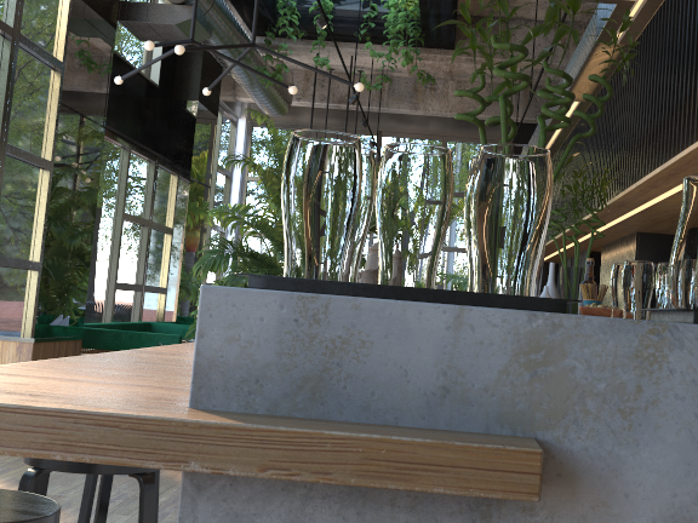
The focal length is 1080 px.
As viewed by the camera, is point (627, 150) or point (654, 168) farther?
point (627, 150)

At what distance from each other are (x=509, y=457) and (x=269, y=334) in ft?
1.10

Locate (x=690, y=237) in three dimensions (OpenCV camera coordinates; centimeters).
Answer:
(47, -3, 146)

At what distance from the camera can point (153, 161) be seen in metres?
11.7

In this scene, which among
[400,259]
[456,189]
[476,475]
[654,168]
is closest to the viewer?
[476,475]

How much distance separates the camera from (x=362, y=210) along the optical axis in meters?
1.48

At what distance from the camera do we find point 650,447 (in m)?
1.28

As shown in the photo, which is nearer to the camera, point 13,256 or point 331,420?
point 331,420

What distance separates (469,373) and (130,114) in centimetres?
950

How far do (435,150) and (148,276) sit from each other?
34.8 ft

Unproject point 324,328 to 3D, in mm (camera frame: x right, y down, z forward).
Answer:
(-30, 81, 1321)

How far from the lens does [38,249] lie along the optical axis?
7742 mm

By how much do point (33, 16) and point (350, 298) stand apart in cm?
714

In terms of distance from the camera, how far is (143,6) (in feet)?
28.7

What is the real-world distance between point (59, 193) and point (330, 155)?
6.92 m

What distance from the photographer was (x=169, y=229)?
38.5 ft

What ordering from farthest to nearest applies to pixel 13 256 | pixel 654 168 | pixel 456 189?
pixel 456 189 → pixel 13 256 → pixel 654 168

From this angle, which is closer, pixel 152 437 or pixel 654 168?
pixel 152 437

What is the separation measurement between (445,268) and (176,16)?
782cm

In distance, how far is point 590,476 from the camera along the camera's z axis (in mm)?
1286

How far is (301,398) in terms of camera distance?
1.32m

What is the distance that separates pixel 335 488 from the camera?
51.7 inches

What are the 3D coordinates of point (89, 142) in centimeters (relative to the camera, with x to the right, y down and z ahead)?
(-202, -93, 845)
